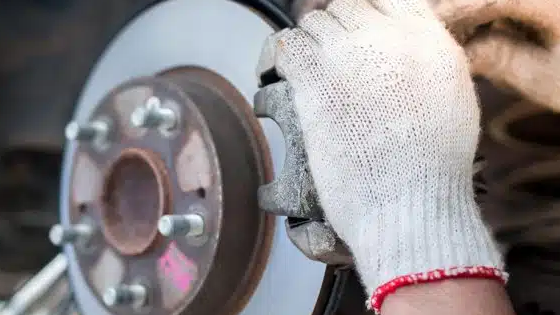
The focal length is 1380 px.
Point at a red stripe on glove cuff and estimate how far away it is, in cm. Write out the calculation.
Position in the image: (432, 279)
Edge pixels: (370, 295), (504, 271)
Apparent size = sqrt((504 - 370)^2 + (295 - 271)^2) = 136 px
Actual size ≈ 7.4 cm
Depth = focal length * actual size / apparent size = 1380 * 7.4 / 136 = 75.1 cm
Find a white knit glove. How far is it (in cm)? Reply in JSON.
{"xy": [389, 137], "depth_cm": 78.7}
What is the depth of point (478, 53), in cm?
84.7
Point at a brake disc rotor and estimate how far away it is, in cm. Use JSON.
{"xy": [214, 235], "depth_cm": 88.4}
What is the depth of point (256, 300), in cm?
91.3
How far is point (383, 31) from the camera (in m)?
0.80
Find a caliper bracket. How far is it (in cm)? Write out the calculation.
Position in the image: (293, 172)
Edge pixels: (268, 38), (317, 260)
Apparent size = sqrt((317 - 268)^2 + (260 - 38)^2) = 227 px
Actual size ≈ 13.6 cm
Depth = focal length * actual size / apparent size = 1380 * 13.6 / 227 = 82.7 cm
